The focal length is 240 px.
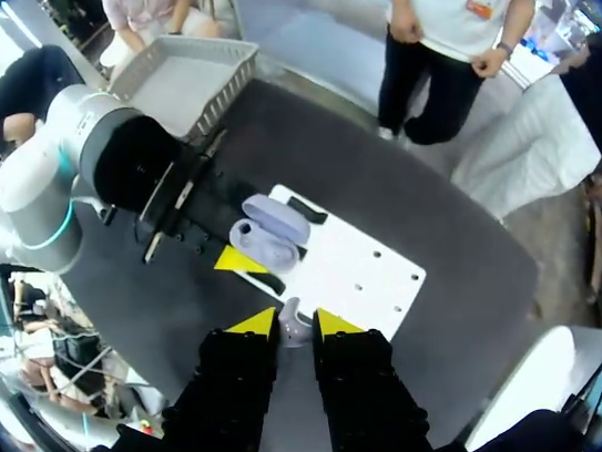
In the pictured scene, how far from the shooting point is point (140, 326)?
1.152 ft

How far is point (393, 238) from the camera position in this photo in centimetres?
36.7

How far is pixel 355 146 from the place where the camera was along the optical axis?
39.0 cm

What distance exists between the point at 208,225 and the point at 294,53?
151.9 centimetres

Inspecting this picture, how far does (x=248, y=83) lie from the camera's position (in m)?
0.415

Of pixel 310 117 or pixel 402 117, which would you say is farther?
pixel 402 117

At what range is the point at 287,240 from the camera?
152 millimetres

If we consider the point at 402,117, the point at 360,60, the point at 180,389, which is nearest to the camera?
the point at 180,389

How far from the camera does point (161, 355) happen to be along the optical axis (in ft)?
1.126

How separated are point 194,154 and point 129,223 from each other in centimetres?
33.5

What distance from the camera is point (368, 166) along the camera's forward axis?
0.385 metres

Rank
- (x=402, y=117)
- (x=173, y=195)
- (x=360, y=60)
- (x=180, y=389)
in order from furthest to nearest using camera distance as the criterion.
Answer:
1. (x=360, y=60)
2. (x=402, y=117)
3. (x=180, y=389)
4. (x=173, y=195)

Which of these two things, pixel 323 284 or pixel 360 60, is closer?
pixel 323 284

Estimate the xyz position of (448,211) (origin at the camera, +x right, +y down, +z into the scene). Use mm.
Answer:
(270, -28, 371)

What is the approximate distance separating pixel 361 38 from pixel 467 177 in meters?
1.148

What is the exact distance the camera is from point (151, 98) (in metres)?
0.419

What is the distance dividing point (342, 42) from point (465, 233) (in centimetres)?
147.0

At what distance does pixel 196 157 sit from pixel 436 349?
46.4 centimetres

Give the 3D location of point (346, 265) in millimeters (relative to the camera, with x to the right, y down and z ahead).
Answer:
(70, 61, 357)

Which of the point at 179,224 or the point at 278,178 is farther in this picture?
the point at 278,178

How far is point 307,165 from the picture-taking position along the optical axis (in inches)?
15.21

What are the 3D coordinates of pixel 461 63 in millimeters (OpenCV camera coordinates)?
(442, -454, 416)

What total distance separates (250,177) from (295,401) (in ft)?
1.325
